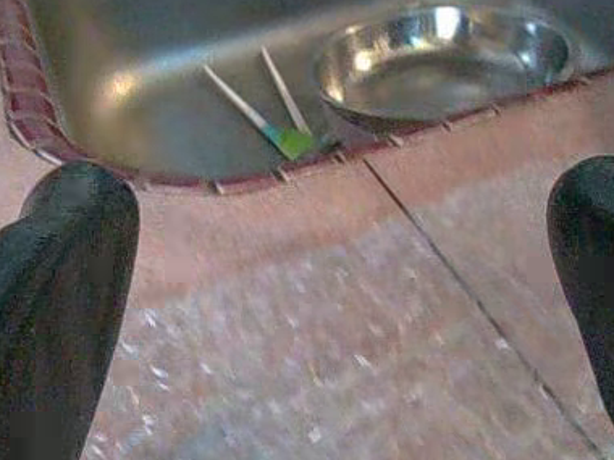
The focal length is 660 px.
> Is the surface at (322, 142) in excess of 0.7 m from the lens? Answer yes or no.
No
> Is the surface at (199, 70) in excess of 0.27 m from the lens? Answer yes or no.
Yes
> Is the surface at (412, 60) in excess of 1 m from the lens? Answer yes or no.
No
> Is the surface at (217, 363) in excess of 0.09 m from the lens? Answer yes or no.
Yes
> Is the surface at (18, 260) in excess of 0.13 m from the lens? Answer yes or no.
No
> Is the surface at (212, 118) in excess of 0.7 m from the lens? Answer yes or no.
No
